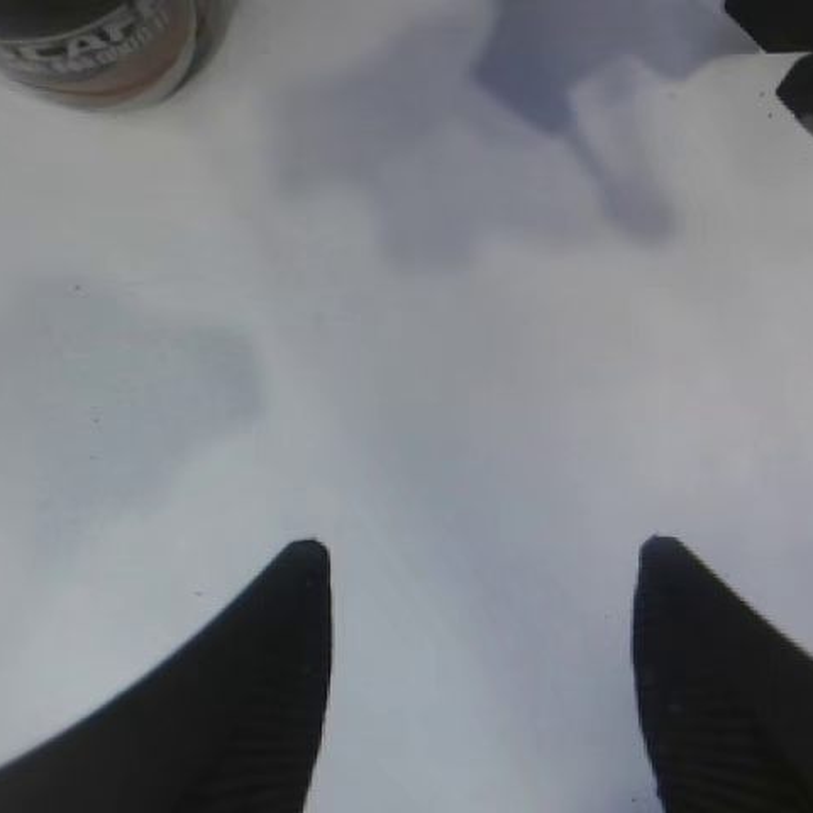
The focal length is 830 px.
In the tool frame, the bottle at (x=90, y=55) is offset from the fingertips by 8.1 cm left, 7.3 cm up and 8.6 cm forward.
